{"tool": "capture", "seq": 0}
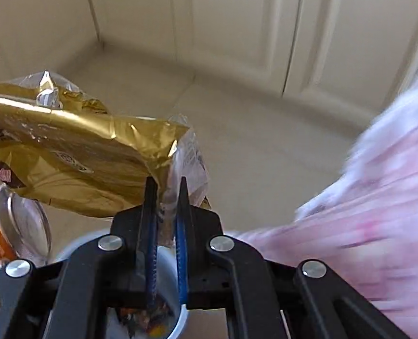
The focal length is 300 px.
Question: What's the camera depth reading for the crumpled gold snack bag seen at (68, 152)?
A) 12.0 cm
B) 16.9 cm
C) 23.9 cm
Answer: A

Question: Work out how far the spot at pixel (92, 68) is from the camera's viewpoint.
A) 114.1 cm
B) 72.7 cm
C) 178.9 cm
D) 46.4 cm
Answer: A

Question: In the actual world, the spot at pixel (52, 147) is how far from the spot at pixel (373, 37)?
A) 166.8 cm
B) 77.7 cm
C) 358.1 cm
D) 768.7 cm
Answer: B

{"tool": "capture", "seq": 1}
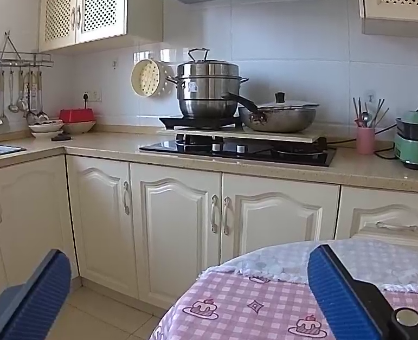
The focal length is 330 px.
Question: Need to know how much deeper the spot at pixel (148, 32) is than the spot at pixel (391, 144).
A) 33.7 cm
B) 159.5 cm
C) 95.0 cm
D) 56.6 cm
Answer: A

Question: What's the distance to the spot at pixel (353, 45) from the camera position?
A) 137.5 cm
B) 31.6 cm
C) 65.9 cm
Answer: A

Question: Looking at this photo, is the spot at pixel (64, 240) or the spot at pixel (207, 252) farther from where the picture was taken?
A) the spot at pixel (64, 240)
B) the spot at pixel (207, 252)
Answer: A

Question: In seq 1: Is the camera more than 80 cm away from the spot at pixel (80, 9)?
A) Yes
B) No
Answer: A

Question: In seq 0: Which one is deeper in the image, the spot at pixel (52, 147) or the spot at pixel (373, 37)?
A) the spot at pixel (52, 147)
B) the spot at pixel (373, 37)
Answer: B

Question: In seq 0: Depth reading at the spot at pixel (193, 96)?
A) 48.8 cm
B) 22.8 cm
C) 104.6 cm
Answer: C

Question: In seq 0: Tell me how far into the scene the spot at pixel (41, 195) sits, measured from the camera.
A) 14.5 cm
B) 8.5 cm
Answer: A

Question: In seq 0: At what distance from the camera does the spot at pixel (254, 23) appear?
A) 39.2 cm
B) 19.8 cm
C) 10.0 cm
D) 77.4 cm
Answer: D

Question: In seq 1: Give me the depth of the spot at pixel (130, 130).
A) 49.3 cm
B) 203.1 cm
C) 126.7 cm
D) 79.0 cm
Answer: B

